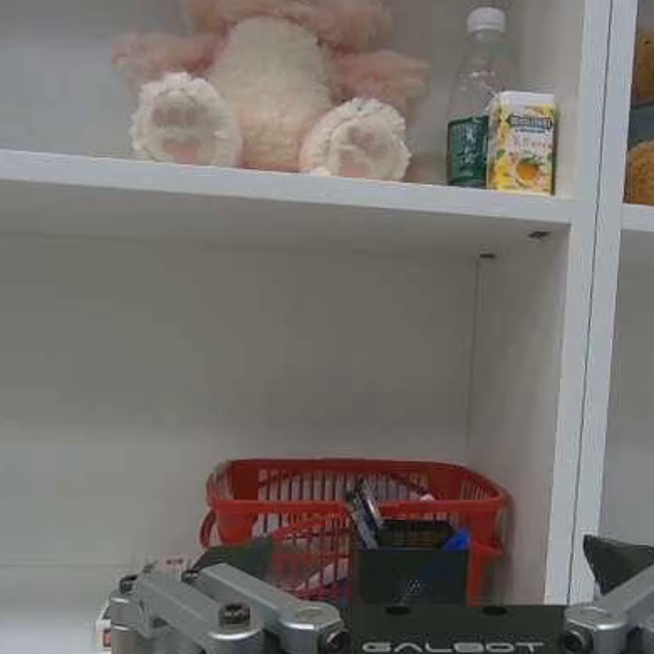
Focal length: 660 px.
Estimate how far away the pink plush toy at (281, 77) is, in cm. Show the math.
True span ≈ 24.4 cm
Edge pixels: (117, 65), (423, 88)
Span in pixels = √((423 - 117)² + (88 - 65)²) = 307 px
Distance = focal length · true span / span in pixels = 660 · 24.4 / 307 = 52.5 cm
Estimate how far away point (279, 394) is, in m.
0.674
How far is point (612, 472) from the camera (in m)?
0.746
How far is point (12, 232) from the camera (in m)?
0.616
